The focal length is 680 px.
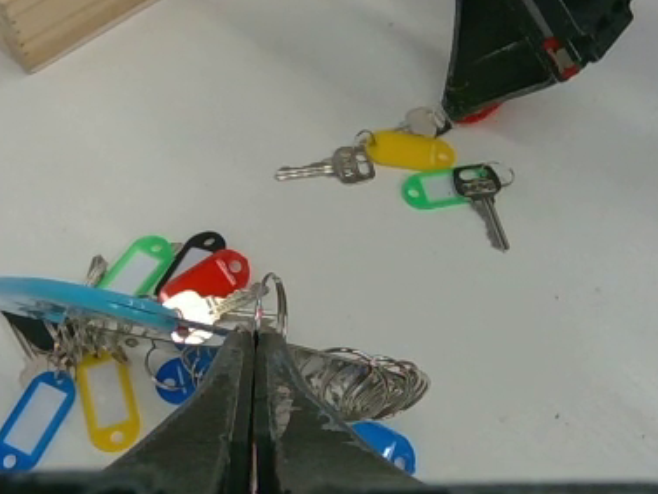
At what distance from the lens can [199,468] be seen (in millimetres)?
76

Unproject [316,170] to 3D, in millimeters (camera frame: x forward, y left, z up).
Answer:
(367, 7, 41)

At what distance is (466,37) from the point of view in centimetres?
34.5

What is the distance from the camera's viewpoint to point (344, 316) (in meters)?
0.322

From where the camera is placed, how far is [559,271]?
0.343 metres

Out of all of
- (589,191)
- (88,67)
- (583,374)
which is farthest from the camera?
(88,67)

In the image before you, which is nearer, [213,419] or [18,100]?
[213,419]

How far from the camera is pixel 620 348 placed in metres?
0.323

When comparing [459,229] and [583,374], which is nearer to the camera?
[583,374]

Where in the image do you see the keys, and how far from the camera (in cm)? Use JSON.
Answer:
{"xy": [411, 150], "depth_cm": 37.6}

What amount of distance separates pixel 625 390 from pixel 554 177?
119mm

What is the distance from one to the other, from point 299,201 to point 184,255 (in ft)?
0.220

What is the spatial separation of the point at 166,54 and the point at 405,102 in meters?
0.147

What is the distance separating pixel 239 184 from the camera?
36.1 cm

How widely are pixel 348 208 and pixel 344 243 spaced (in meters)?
0.022

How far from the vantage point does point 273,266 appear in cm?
33.5

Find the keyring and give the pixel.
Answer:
(72, 299)

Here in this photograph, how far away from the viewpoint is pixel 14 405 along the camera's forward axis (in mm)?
287

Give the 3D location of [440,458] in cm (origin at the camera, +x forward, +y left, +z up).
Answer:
(28.9, -4.6, -8.9)
